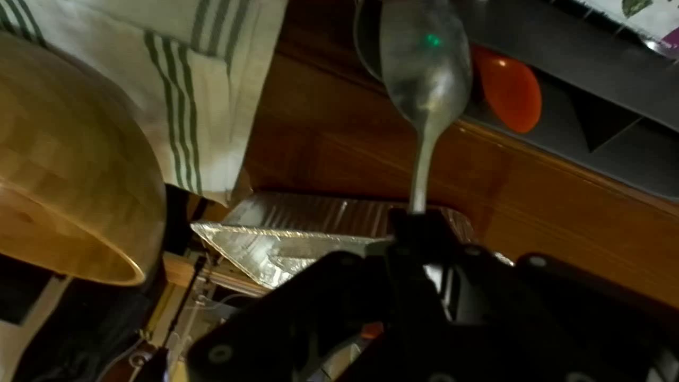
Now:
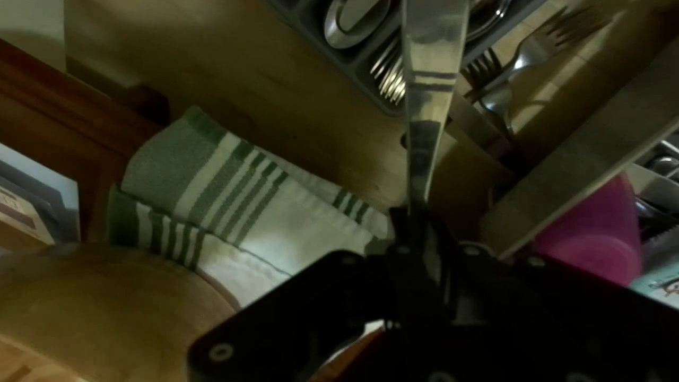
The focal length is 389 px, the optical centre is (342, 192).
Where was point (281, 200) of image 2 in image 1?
out of view
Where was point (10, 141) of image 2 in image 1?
out of view
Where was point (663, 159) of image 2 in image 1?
out of view
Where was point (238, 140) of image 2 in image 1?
out of view
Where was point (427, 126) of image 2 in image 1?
moved
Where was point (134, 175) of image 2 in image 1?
out of view
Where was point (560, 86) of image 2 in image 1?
out of view
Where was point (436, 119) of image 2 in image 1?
moved
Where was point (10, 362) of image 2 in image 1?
out of view
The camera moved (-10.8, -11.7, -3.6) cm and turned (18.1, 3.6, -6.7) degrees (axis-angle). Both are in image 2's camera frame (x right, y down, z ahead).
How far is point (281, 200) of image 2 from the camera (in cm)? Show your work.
Match in image 1: out of view, so can't triangulate
Estimated depth ≈ 30.0 cm
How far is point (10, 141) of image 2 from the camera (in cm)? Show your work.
Match in image 1: out of view, so can't triangulate
Estimated depth ≈ 31.9 cm
